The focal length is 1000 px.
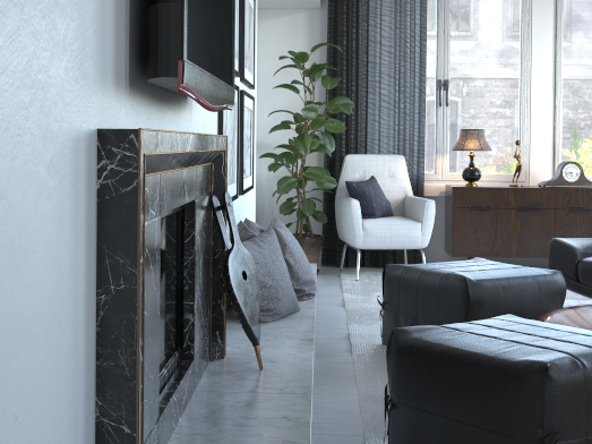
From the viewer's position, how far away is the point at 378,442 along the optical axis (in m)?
3.05

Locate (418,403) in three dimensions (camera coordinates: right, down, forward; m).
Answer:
(0.33, 0.49, 2.75)

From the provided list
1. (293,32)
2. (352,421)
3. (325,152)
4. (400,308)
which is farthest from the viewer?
(293,32)

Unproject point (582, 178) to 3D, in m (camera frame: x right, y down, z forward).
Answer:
(1.97, -0.30, 6.96)

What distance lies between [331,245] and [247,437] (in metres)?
4.81

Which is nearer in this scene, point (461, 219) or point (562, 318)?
point (562, 318)

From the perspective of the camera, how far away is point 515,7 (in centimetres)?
730

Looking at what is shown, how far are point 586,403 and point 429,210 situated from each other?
4.15 meters

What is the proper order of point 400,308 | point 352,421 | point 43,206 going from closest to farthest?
point 43,206, point 352,421, point 400,308

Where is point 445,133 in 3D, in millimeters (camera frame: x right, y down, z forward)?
(1092, -652, 7352)

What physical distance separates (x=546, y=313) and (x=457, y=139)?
3.32m

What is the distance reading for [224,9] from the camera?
288cm

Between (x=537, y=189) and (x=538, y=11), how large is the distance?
4.49 ft

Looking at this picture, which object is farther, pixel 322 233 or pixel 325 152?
pixel 322 233

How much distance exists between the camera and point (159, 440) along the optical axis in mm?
2361

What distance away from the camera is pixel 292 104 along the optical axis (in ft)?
24.2

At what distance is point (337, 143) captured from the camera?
7287mm

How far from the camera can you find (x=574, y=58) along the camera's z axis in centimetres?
732

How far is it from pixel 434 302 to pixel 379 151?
3.22 m

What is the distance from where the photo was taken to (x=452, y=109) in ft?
24.2

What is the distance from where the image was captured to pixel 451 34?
7325 mm

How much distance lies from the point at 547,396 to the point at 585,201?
15.3 feet
